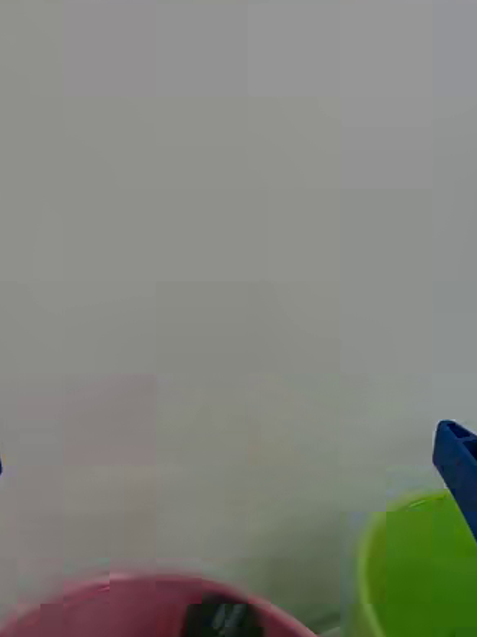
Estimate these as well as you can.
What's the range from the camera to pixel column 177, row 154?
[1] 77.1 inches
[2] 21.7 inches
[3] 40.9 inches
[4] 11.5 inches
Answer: 4
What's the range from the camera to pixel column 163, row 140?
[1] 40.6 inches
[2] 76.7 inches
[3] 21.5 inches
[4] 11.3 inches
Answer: 4
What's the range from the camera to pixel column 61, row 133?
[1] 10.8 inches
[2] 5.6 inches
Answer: 1
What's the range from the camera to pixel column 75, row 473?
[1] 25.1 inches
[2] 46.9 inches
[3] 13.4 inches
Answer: 3
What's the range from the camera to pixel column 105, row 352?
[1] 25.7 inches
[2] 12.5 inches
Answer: 2
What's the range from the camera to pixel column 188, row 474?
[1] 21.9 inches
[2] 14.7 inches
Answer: 2
